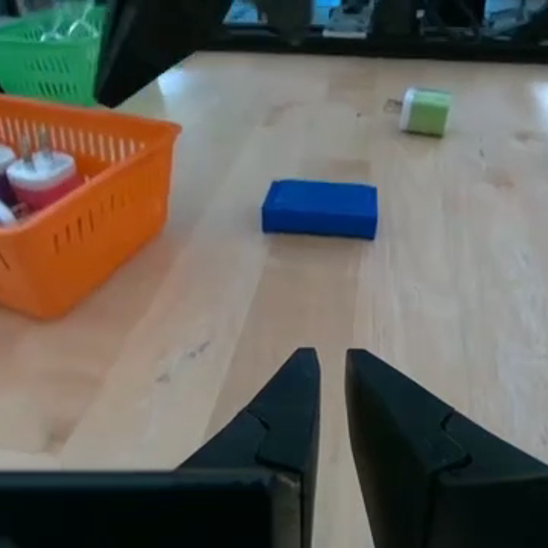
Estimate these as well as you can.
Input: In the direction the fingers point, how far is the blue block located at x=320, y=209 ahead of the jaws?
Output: 6.4 in
